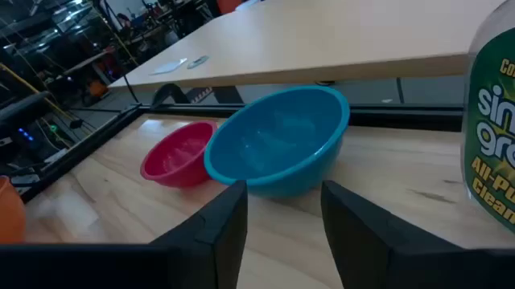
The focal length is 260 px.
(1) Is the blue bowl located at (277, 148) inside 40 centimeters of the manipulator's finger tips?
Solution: Yep
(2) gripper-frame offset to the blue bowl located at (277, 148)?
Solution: 1.2 centimeters to the right, 6.3 centimeters down, 20.8 centimeters forward
